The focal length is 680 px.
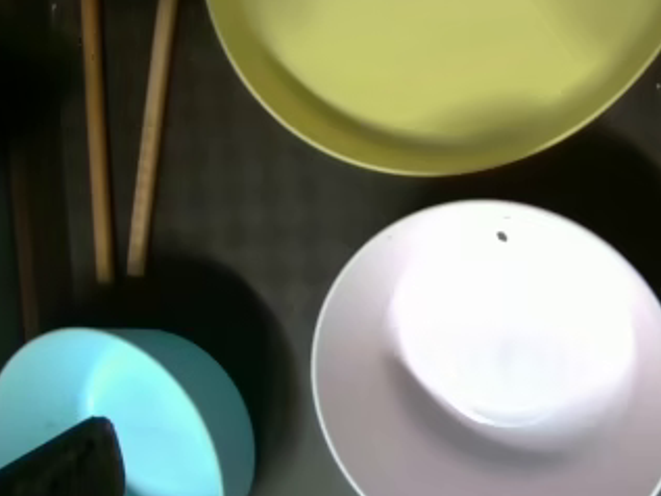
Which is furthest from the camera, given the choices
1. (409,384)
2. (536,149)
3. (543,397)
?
(409,384)

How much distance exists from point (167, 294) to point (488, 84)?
17.0cm

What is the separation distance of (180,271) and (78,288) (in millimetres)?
59

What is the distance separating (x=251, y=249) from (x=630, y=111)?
0.530 ft

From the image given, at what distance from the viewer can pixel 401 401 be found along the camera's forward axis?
26.8cm

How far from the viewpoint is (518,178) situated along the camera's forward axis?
248 mm

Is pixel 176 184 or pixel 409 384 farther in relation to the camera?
pixel 176 184

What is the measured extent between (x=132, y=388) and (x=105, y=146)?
113mm

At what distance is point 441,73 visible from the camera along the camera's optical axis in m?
0.253

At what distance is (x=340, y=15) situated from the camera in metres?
0.266

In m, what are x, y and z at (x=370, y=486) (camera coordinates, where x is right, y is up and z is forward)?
(0.014, -0.082, 0.235)

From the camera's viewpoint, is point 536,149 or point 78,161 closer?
point 536,149

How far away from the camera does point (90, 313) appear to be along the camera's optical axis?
0.333 m

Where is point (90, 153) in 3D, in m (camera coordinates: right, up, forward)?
(-0.110, 0.044, 0.322)

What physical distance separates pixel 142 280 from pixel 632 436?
0.712 ft

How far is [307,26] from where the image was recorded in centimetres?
27.2

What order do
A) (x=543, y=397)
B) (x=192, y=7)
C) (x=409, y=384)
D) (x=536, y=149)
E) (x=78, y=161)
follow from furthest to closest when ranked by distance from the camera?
(x=78, y=161)
(x=192, y=7)
(x=409, y=384)
(x=543, y=397)
(x=536, y=149)

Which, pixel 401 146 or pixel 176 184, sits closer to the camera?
pixel 401 146

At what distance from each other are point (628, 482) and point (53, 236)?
27.3cm

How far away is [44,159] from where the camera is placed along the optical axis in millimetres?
334

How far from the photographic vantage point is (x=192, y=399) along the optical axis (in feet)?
0.856

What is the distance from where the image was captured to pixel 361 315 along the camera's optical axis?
0.821 feet

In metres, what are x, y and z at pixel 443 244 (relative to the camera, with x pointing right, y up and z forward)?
(0.042, 0.001, 0.251)
